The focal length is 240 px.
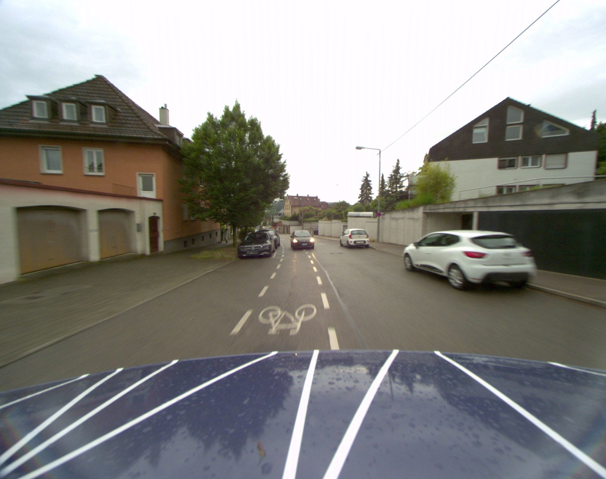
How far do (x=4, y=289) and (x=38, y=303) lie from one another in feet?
6.67

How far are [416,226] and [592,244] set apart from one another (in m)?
9.73

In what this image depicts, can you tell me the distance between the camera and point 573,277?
650cm

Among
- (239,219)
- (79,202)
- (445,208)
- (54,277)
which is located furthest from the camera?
(239,219)

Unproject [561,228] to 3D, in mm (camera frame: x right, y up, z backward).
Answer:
(7980, 345, -6755)

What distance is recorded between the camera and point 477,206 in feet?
33.5

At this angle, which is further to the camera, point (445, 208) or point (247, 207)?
point (247, 207)

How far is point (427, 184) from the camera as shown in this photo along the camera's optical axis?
55.7ft

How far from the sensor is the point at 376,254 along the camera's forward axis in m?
14.5

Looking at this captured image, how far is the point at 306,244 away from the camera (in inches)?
684

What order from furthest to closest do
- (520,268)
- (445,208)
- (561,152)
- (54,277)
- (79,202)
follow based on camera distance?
(561,152) > (445,208) > (79,202) > (54,277) > (520,268)

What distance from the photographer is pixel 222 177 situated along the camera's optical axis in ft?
45.7

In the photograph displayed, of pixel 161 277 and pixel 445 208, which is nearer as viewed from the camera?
pixel 161 277

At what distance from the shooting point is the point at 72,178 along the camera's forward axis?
44.9 feet

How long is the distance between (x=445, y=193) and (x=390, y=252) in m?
6.64

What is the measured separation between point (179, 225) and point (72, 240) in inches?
298

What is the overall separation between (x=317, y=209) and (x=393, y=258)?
6252 centimetres

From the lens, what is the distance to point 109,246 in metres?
11.0

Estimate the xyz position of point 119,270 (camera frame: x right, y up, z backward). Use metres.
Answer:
(-6.99, -1.18, -9.50)

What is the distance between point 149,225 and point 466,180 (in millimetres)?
25514

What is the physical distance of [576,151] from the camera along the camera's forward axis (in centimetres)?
1778

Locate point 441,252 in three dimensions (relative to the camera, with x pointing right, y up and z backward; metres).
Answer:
(3.91, -0.37, -6.37)
